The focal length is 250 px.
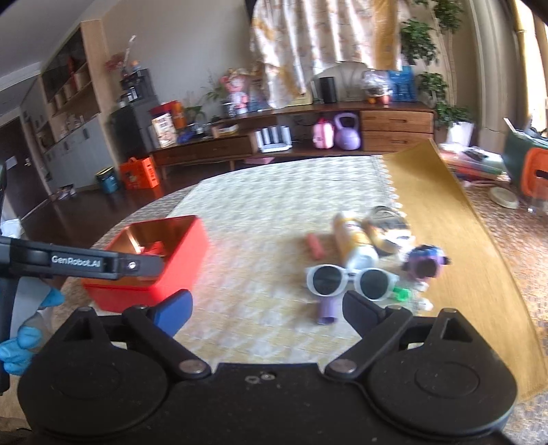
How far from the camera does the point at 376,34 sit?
124.6 centimetres

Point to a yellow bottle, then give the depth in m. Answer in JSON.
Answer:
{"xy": [355, 240], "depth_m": 0.327}

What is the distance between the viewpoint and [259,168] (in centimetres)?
74.0

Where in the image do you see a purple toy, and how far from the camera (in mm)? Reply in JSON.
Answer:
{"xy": [425, 262], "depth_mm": 267}

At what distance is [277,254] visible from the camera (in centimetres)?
40.6

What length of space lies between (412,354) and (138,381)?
0.070 meters

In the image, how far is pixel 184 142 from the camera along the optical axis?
84.44 inches

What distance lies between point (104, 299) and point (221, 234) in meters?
0.249

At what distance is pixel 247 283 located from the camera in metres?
0.364

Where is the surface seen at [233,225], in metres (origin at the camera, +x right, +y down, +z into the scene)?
(-0.070, -0.016, 0.504)

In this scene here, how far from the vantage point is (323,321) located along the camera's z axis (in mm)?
283

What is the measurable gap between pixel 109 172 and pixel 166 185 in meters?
0.967

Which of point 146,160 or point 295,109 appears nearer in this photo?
point 295,109

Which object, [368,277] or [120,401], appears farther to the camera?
[368,277]

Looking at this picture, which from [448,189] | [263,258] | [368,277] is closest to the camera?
[368,277]

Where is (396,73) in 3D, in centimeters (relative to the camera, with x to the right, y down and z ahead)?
(92.2, -116.8, 141.7)

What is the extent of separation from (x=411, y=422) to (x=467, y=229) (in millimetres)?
452

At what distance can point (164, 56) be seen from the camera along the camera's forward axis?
192.8 centimetres

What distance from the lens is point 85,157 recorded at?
8.982 feet
